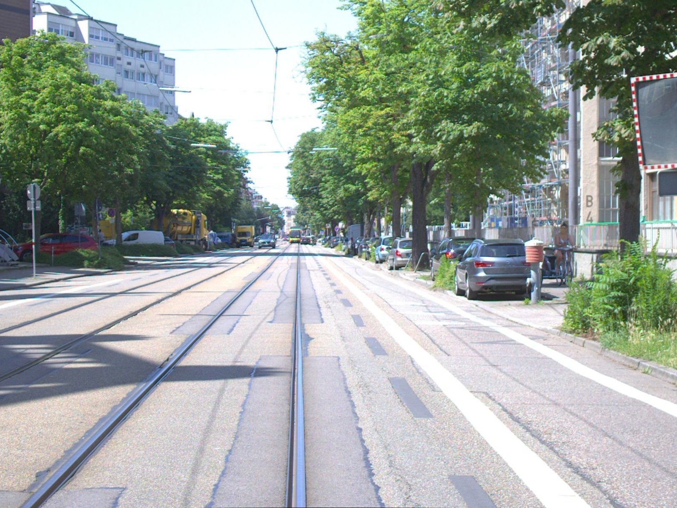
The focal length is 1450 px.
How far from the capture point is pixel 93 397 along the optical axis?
517 inches

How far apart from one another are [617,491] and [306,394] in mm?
5437

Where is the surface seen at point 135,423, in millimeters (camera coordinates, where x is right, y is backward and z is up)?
(-1619, -11544, -1346)

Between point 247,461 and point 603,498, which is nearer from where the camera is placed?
point 603,498

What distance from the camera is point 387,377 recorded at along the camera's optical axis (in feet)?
49.1

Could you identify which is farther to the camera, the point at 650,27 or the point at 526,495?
the point at 650,27

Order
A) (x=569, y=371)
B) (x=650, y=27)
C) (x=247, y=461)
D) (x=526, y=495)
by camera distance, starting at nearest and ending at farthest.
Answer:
(x=526, y=495), (x=247, y=461), (x=569, y=371), (x=650, y=27)

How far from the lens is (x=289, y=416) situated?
11899 mm

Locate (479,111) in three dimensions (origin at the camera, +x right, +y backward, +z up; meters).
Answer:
(3.82, -39.39, 3.85)

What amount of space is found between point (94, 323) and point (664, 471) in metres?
15.1

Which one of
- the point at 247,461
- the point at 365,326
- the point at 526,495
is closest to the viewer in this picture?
the point at 526,495

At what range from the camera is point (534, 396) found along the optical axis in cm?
1370

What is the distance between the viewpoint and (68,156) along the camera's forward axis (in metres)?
65.4

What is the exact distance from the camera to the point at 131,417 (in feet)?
39.2

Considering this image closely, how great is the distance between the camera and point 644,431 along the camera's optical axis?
11372mm

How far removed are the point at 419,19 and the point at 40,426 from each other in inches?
1879

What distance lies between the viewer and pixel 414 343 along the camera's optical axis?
1970 centimetres

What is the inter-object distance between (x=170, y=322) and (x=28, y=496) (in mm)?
15089

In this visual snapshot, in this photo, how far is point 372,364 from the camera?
1654 cm

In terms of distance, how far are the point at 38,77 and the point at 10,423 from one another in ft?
193

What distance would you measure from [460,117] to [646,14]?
17174 millimetres

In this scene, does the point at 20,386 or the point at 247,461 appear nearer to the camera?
the point at 247,461

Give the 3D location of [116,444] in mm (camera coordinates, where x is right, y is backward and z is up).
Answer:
(-1589, -10368, -1352)
